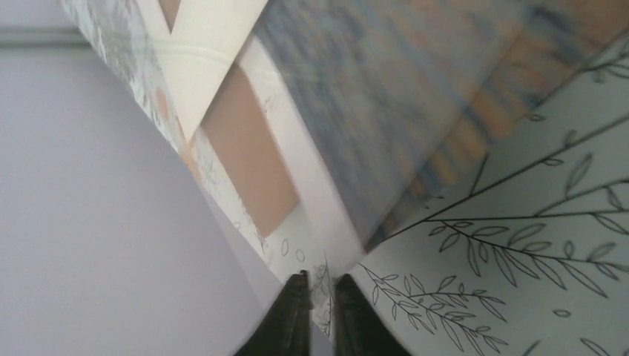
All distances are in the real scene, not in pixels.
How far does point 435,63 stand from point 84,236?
0.252 meters

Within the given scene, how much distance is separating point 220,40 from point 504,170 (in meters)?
0.113

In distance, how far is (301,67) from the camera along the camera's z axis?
0.098 m

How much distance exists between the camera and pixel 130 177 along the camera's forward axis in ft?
0.906

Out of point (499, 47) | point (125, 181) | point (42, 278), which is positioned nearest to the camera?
point (499, 47)

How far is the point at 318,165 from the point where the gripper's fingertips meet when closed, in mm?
40

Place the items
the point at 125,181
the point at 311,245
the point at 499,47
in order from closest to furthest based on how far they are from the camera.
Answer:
the point at 499,47, the point at 311,245, the point at 125,181

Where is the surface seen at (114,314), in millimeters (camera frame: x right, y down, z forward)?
(-119, 82, 188)

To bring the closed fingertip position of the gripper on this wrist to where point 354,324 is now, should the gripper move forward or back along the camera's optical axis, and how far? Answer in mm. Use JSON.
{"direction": "back", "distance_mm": 31}

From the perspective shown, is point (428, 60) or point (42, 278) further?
point (42, 278)

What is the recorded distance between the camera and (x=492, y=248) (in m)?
0.077

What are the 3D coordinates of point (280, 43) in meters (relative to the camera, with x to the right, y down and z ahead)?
(-0.011, -0.042, 0.101)

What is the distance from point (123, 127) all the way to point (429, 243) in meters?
0.338

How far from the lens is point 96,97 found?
14.25 inches

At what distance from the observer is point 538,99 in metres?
0.060

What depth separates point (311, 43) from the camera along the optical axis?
9.2 cm

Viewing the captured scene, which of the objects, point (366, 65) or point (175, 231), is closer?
point (366, 65)

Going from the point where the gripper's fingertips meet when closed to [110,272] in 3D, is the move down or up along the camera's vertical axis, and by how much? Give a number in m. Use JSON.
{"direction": "down", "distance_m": 0.028}

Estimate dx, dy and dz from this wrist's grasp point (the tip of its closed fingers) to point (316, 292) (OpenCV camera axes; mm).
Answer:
(-2, 16, 44)

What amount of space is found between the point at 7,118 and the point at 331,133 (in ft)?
1.208

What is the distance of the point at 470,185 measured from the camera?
0.076m

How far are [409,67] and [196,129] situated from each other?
0.138 m

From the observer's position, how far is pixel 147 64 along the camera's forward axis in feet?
0.727

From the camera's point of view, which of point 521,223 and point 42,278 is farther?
point 42,278

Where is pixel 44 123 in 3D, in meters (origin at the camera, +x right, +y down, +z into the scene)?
(-0.264, -0.052, 0.309)

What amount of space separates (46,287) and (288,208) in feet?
0.561

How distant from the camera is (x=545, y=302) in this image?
71 millimetres
